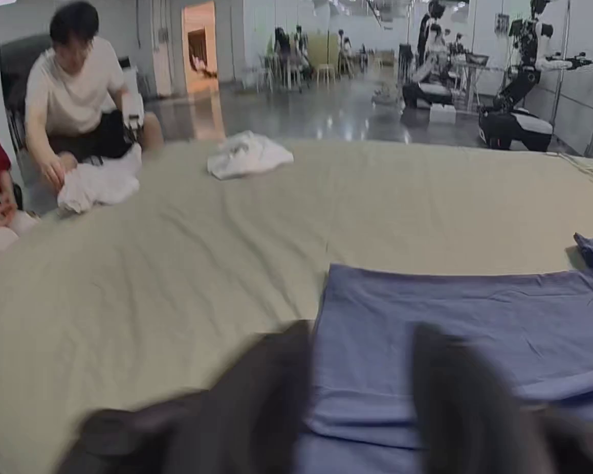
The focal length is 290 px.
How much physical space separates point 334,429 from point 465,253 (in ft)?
1.111

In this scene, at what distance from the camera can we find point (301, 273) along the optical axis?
0.431 metres

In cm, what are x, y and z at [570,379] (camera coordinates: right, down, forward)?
(29.6, 18.3, 20.3)

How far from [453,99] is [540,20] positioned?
1807 mm

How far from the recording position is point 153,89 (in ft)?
19.686

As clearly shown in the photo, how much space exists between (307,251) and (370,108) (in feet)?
12.058

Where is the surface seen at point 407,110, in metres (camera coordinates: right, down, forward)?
(1.429, -1.691, 3.404)

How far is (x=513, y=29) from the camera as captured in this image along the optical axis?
1.609 metres

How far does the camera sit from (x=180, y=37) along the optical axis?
18.616 feet

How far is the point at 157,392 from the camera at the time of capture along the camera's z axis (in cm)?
29.2

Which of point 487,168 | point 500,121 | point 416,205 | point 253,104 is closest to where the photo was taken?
point 416,205

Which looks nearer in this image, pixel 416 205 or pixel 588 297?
pixel 588 297

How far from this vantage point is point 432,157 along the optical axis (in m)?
0.769

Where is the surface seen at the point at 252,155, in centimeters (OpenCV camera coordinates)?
(-12.6, -21.8, 77.5)

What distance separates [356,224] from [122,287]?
16.86 inches

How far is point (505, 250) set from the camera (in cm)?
40.1

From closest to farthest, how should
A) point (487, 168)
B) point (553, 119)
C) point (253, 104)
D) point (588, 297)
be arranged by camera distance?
point (588, 297) → point (487, 168) → point (553, 119) → point (253, 104)

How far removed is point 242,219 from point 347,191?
237mm

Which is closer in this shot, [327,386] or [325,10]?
[327,386]

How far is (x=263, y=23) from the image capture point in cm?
556.2

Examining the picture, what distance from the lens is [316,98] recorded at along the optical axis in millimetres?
4341

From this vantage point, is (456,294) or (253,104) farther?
(253,104)

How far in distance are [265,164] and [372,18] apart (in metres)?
6.491
